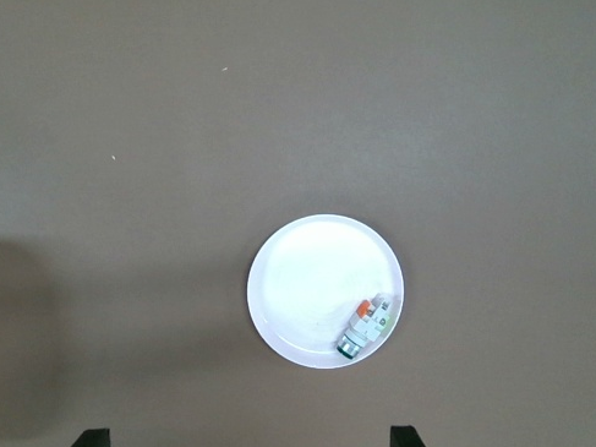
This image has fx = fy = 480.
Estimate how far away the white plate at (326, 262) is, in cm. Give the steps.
True size ≈ 18.4 cm
Edges: (247, 291), (403, 291)
Size in the image = 403 - 247 = 156 px
Depth = focal length · true size / size in the image = 480 · 18.4 / 156 = 56.6 cm
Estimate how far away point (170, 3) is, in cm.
53.9
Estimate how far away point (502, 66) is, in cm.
53.9
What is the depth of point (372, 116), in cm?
54.9
